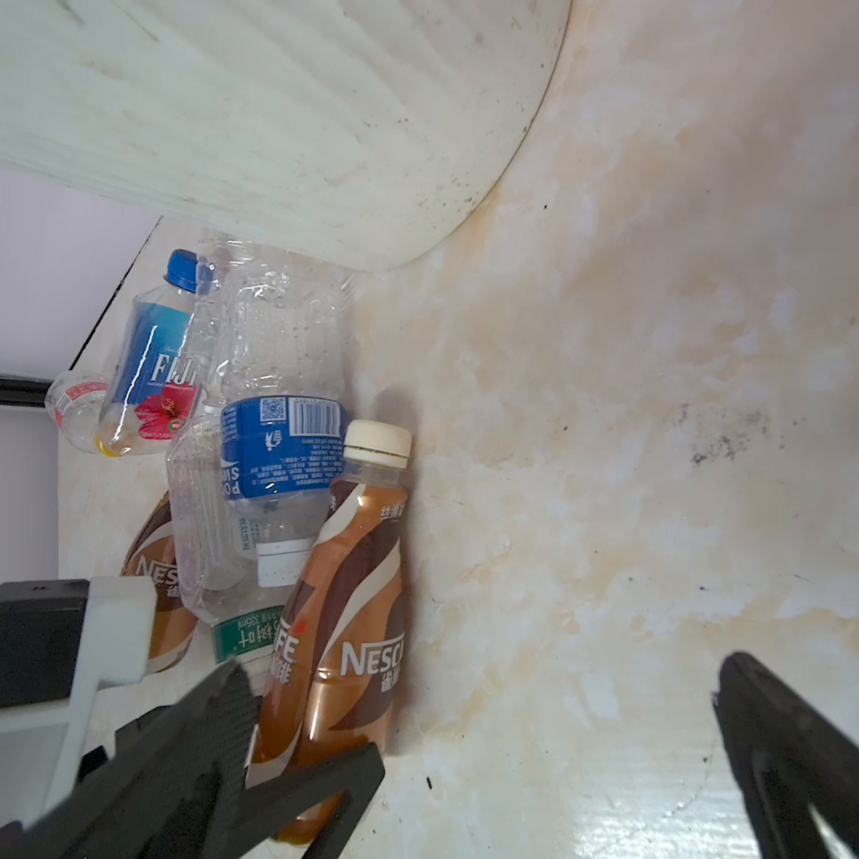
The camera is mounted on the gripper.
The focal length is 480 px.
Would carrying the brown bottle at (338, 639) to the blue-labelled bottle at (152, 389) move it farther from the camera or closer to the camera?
Farther.
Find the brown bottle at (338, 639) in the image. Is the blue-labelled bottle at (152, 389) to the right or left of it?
Left.
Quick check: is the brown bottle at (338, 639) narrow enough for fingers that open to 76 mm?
Yep.
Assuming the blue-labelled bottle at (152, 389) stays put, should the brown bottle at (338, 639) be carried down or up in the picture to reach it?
Up.
